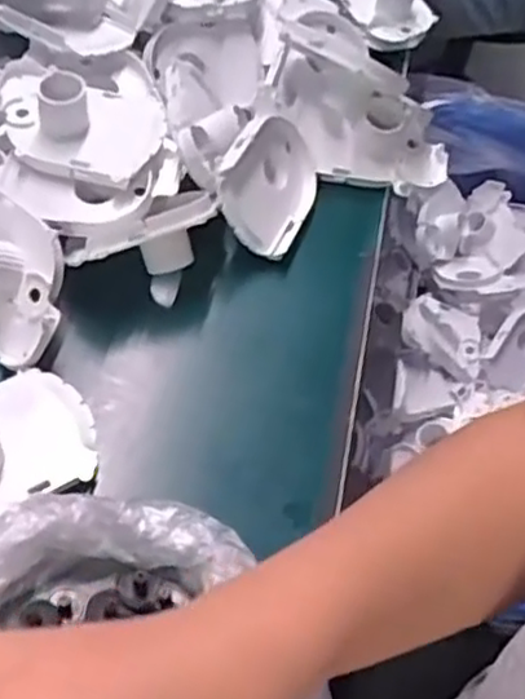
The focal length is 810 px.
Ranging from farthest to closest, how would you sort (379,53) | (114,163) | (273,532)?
(379,53)
(114,163)
(273,532)

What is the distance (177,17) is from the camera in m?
0.515

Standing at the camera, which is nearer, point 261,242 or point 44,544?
point 44,544

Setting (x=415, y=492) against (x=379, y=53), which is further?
(x=379, y=53)

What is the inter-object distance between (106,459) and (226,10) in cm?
30.8

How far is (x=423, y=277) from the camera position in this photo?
2.722 ft

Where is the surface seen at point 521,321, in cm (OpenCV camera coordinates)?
(24.3, -2.7, 79.0)

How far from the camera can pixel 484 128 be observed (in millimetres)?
829

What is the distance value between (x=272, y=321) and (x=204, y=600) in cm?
24.8

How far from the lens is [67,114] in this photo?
16.89 inches

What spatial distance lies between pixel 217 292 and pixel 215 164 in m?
0.076

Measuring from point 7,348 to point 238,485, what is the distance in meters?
0.137

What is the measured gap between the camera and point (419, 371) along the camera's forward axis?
2.352 ft

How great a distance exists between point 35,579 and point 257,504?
0.111m

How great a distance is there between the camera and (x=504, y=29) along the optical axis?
3.672 ft

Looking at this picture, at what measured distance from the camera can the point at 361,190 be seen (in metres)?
0.516

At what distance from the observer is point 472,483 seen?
1.127 feet

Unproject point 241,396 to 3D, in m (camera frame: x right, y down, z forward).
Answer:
(-0.012, 0.026, 0.440)

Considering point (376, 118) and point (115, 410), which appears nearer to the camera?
point (115, 410)

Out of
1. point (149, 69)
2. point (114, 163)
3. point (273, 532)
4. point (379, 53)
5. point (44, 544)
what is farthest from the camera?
point (379, 53)

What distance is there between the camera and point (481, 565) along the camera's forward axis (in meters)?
0.324

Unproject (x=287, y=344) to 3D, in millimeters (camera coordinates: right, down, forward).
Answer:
(14, -3, 469)

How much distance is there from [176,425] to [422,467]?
12.8 centimetres
